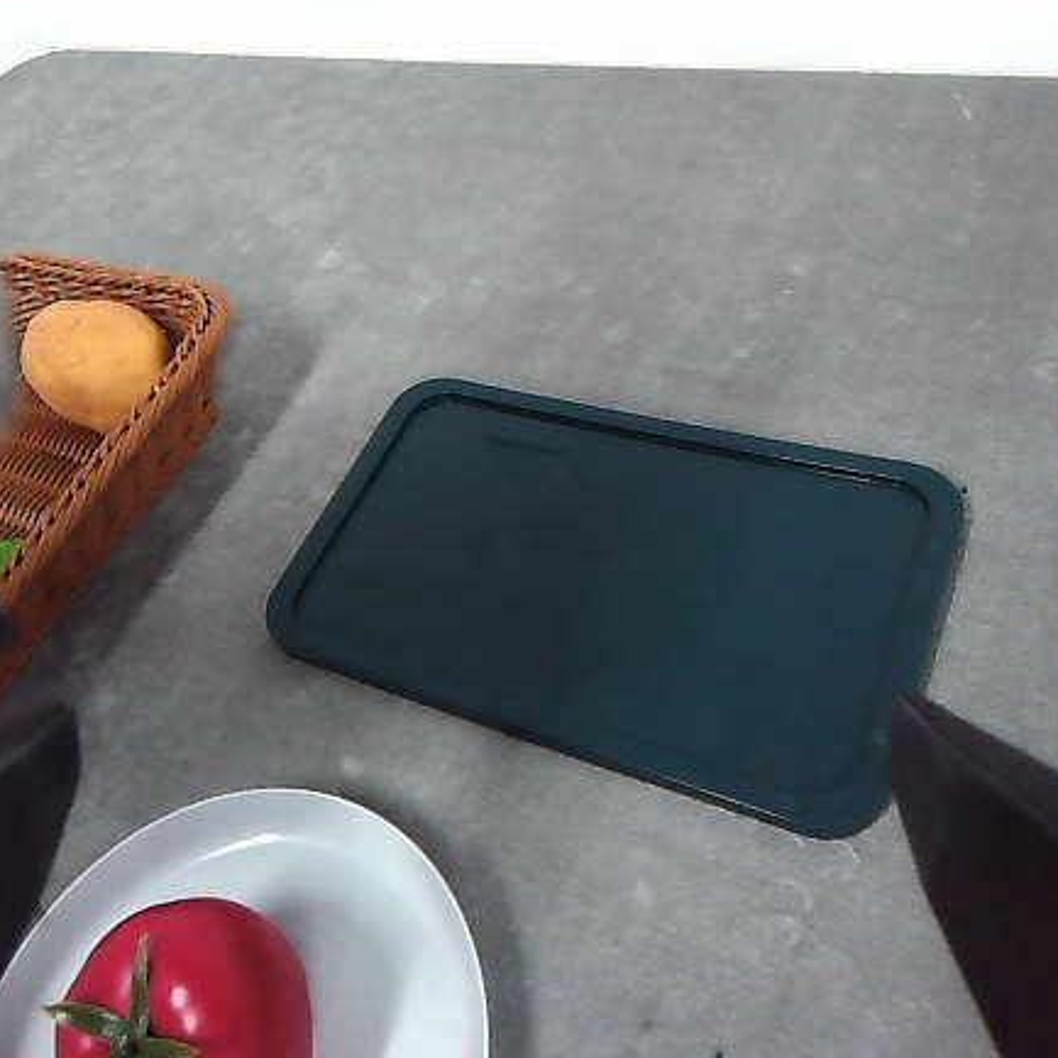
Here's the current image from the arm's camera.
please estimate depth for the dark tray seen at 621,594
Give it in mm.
Looks like 457 mm.
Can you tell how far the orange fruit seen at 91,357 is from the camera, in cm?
Somewhere near 54.0 cm.
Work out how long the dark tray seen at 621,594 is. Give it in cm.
Maybe 27.0 cm.
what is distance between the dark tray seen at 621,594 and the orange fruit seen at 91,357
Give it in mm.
roughly 283 mm
